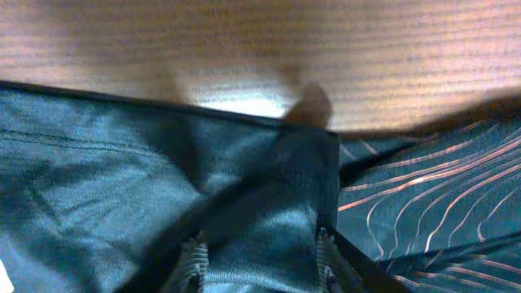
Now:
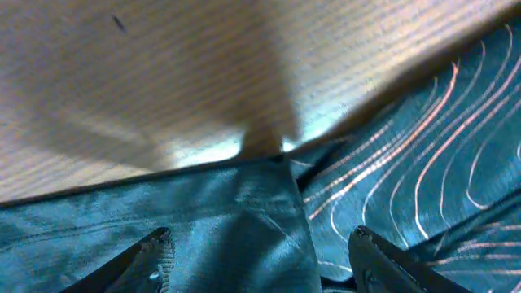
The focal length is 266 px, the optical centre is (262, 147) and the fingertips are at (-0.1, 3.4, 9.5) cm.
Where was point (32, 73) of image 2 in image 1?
out of view
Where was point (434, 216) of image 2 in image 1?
[445, 235]
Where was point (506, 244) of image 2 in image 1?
[480, 275]
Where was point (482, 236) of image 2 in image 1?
[466, 263]
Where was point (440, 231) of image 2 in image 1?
[439, 249]
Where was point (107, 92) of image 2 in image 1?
out of view
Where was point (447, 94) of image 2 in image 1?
out of view
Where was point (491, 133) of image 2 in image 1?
out of view
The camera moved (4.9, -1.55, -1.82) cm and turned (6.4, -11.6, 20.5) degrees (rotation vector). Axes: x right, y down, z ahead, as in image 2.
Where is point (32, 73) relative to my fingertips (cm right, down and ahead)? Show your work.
Same point in image 1: out of view, so can't triangulate
Estimated depth ≈ 9.8 cm
Right of the camera = (x - centre x) * depth / focal length = (32 - 262) * 9.8 / 266 = -8.5 cm
Down from the camera = (y - centre y) * depth / focal length = (73 - 147) * 9.8 / 266 = -2.7 cm
From the fingertips = (right, down, depth) - fingertips = (-8.5, -2.7, 9.8) - (-0.1, 3.4, 9.5) = (-8.4, -6.1, 0.3) cm
Is that point where the fingertips would close? no
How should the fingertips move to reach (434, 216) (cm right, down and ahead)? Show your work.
Same point in image 1: (445, 235)
Lens distortion: small
Without the rotation = (445, 235) rotated by (-6.4, 11.6, -20.5) degrees = (579, 191)
Shift in x = 579 - 434 = 145 px
Pixels from centre = 579 - 262 = 317 px
Depth = (focal length * move right - pixels from centre * move ahead) / shift = (266 * 4.9 - 317 * (-1.82)) / 145 = (1303.4 - (-576.94)) / 145 = 1880.34 / 145 = 13.0 cm
Right of the camera = (x - centre x) * depth / focal length = (434 - 262) * 13.0 / 266 = 8.4 cm
Down from the camera = (y - centre y) * depth / focal length = (216 - 147) * 13.0 / 266 = 3.4 cm
From the fingertips = (right, down, depth) - fingertips = (8.4, 3.4, 13.0) - (-0.1, 3.4, 9.5) = (8.5, 0.0, 3.5) cm
Is that point where the fingertips would close? no
